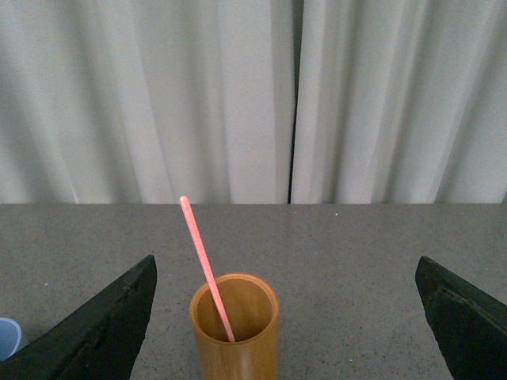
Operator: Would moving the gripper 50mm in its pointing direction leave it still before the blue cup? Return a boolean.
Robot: True
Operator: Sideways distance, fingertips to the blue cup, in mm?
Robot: 240mm left
